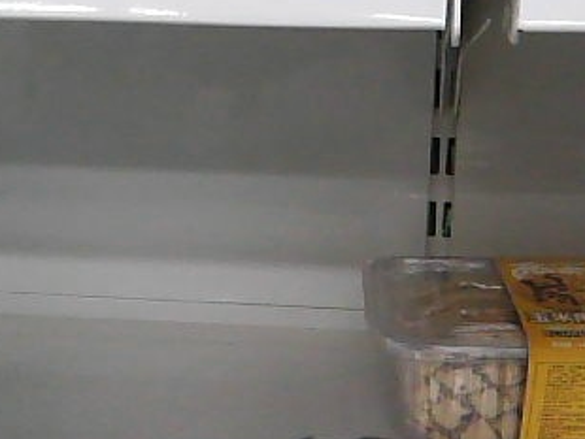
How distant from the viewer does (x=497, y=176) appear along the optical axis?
68.6cm

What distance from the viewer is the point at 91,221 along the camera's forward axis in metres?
0.74

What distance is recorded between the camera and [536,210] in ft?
2.26

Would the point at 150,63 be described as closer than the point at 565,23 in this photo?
No

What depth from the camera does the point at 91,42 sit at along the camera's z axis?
705 mm

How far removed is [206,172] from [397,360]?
261 millimetres

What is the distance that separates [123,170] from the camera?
2.396 feet

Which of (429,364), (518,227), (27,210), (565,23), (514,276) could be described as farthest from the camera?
(27,210)

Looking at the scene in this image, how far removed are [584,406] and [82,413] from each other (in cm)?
32.2

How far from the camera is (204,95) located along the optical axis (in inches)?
27.70

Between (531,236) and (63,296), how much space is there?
1.231ft

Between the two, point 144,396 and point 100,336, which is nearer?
point 144,396

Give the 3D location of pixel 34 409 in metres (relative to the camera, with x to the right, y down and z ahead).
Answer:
(-0.170, 0.127, 0.623)

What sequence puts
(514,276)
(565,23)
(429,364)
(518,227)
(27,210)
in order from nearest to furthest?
1. (565,23)
2. (429,364)
3. (514,276)
4. (518,227)
5. (27,210)

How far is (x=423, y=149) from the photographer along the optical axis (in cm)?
69.0

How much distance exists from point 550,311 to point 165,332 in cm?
33.2

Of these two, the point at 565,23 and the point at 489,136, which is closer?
the point at 565,23

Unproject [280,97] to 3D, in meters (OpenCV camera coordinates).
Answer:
(-0.009, -0.090, 0.695)

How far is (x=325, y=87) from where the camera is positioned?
688mm

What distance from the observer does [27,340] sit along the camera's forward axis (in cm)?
73.0

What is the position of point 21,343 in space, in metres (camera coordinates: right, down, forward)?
(-0.206, 0.096, 0.723)

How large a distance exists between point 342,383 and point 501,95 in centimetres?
23.6

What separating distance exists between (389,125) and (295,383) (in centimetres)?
20.2
